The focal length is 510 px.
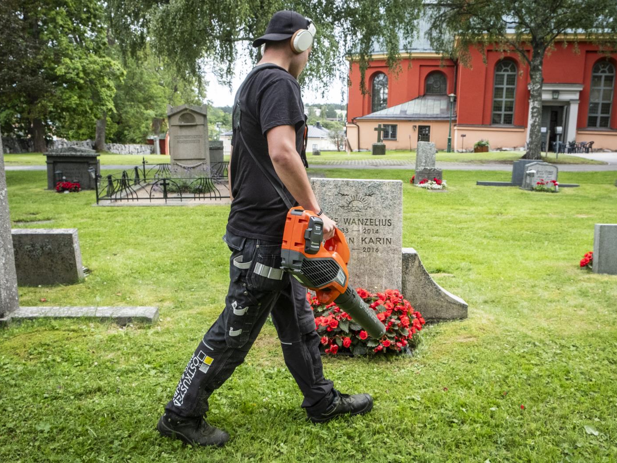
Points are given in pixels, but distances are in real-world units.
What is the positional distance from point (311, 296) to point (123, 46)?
17.0m

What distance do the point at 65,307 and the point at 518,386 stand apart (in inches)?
165

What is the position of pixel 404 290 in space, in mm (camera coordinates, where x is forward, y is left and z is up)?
(5021, -943, -578)

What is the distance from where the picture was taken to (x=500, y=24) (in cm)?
2360

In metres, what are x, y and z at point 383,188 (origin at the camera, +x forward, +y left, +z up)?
(4.75, -0.70, 0.40)

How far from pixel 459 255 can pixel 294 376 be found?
18.3 feet

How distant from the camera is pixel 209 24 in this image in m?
16.4

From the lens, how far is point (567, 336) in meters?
4.69

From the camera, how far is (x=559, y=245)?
887 centimetres

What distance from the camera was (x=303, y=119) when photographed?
2557 millimetres

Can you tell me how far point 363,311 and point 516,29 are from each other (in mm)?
25913

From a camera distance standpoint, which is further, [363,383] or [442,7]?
[442,7]

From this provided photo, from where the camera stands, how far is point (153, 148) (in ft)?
183

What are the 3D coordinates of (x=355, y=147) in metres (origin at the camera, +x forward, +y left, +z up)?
(46.13, -4.24, 7.52)

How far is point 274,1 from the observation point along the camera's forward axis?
50.4 ft

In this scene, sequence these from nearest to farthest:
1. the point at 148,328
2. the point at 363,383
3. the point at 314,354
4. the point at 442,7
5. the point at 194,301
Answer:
the point at 314,354, the point at 363,383, the point at 148,328, the point at 194,301, the point at 442,7

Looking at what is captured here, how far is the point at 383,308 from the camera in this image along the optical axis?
442 cm

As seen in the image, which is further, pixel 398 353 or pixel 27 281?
pixel 27 281

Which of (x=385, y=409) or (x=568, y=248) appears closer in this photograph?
(x=385, y=409)

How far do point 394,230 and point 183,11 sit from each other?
1331 cm

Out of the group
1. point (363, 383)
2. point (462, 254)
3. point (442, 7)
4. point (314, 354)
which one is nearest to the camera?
point (314, 354)

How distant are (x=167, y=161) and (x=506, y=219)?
75.2 ft

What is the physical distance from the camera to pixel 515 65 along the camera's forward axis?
38.3 m
